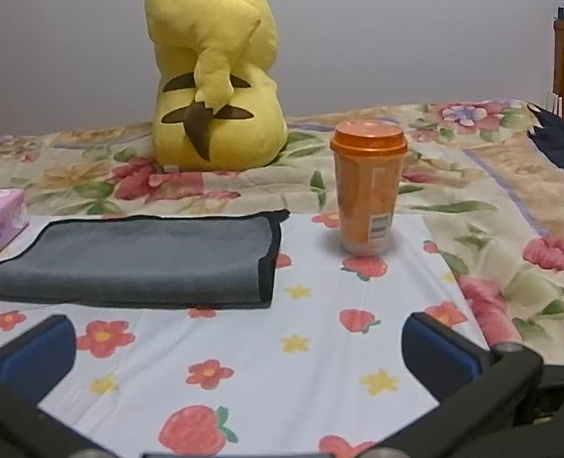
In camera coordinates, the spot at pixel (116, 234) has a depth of 57 cm.
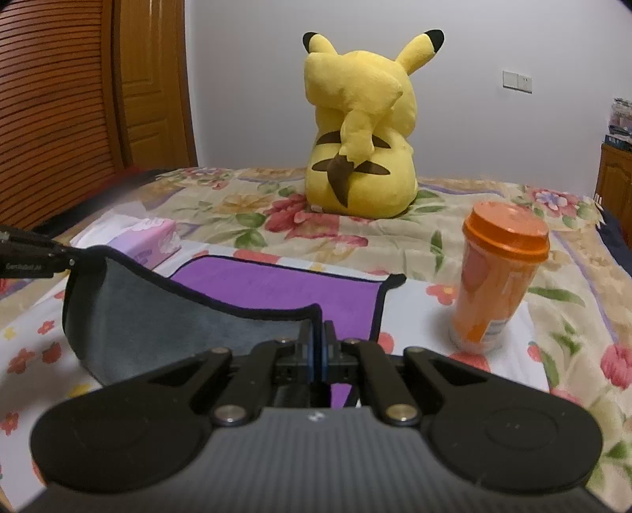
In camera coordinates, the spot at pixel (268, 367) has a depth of 8 cm.
